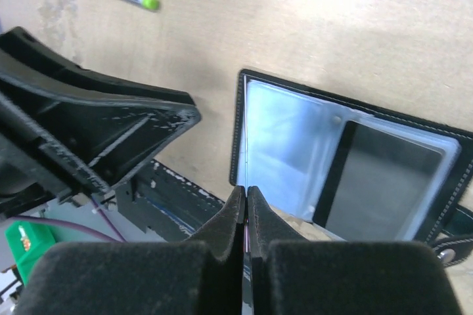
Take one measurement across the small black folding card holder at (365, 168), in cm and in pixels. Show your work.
Actual size ≈ 15.8 cm
Edge pixels: (234, 137), (458, 200)
Apparent size = √((458 − 234)² + (200 − 137)²) = 233 px
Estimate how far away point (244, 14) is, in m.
0.20
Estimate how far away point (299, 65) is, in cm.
18.7
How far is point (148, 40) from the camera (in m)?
0.26
